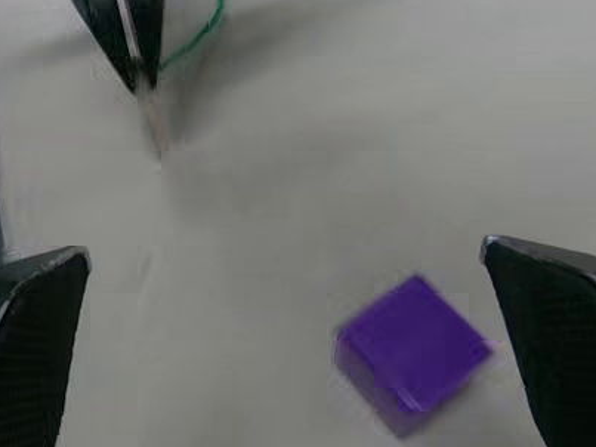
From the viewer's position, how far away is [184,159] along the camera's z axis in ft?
0.75

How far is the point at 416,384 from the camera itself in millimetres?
145

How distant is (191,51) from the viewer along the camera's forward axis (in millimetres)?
263

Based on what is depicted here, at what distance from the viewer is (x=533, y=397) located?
0.10 metres

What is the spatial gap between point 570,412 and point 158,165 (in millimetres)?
179

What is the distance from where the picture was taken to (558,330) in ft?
0.28

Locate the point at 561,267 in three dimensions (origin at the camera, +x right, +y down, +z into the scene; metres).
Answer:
(0.036, 0.006, 0.084)

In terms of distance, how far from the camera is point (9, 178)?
230 mm

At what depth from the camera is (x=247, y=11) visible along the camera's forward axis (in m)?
0.28

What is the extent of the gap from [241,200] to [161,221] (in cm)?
3.1

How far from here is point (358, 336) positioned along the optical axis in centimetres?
15.3

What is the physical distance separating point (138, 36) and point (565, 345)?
0.532 feet

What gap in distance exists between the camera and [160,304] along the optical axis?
0.19 m

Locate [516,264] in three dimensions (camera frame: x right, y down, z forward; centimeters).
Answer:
(3.4, 0.6, 9.5)

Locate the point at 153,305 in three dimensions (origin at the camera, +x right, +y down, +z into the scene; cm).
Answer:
(-4.9, 2.8, 19.2)

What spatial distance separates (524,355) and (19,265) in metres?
0.08

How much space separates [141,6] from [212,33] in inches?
3.20
